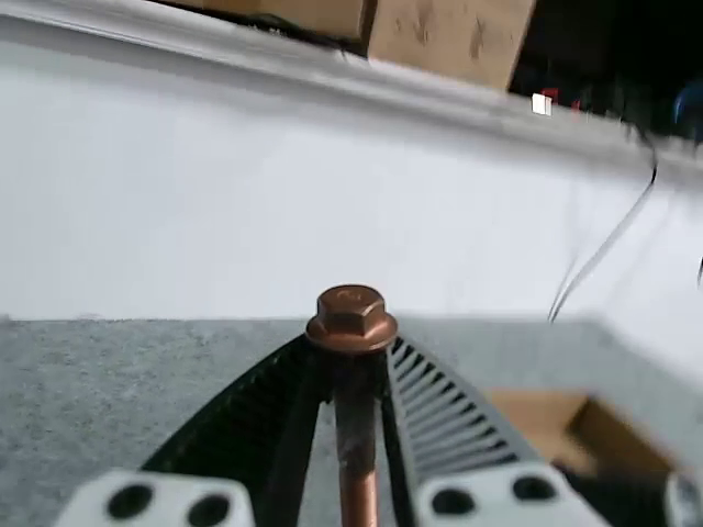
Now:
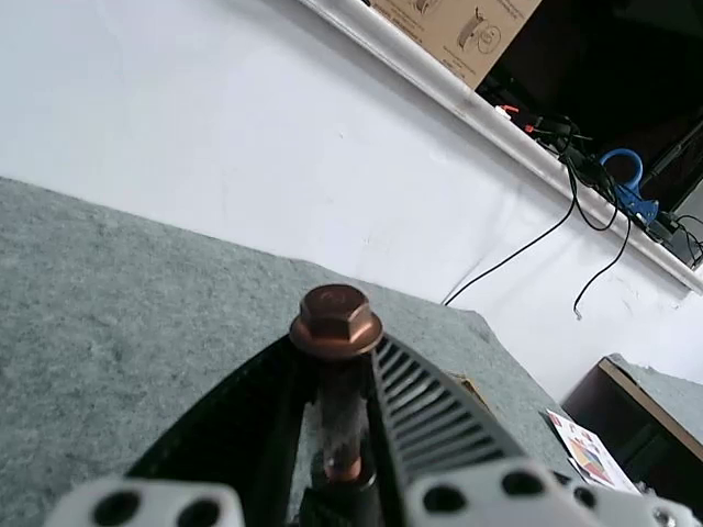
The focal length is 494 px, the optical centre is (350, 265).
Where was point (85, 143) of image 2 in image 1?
[166, 272]
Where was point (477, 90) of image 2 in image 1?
[510, 88]
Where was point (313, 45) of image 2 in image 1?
[334, 115]
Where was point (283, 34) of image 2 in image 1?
[304, 116]
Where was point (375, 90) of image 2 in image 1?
[405, 132]
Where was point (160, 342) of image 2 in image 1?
hidden
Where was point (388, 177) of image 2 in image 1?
[447, 206]
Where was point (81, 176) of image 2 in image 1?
[171, 301]
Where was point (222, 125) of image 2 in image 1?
[276, 215]
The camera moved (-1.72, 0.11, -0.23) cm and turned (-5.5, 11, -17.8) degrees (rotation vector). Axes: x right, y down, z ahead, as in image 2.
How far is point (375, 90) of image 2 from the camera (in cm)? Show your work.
Same point in image 1: (405, 132)
Lens distortion: small
Without the rotation = (405, 132) rotated by (5.5, -11, 17.8) degrees = (358, 91)
Shift in x = 358 − 375 = -17 px
Pixels from centre = 358 − 350 = 8 px
Depth = (focal length × move right − pixels from centre × move ahead) ÷ shift = (494 × (-1.72) − 8 × (-0.23)) ÷ (-17) = (-849.68 − (-1.84)) ÷ (-17) = -847.84 ÷ (-17) = 49.9 cm
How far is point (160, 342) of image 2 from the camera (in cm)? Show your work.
Same point in image 1: hidden, so can't triangulate
Estimated depth ≈ 33.1 cm
